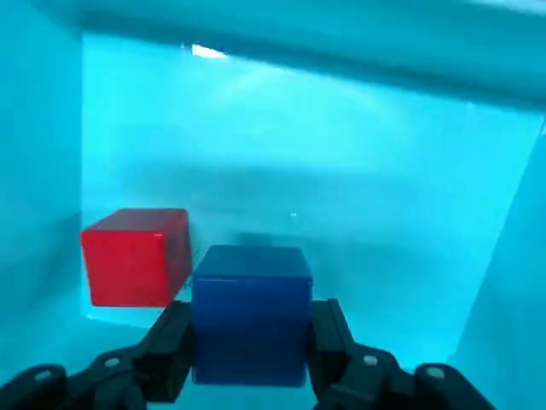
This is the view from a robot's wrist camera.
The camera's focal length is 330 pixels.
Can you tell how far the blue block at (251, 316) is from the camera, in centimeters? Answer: 12.0 cm
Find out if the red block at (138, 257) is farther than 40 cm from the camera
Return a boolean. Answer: False
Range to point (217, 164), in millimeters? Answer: 223 mm
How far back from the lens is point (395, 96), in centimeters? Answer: 21.1 cm
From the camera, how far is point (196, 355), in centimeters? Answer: 12.3 cm
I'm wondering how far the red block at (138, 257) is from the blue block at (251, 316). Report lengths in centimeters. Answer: 9.5 cm
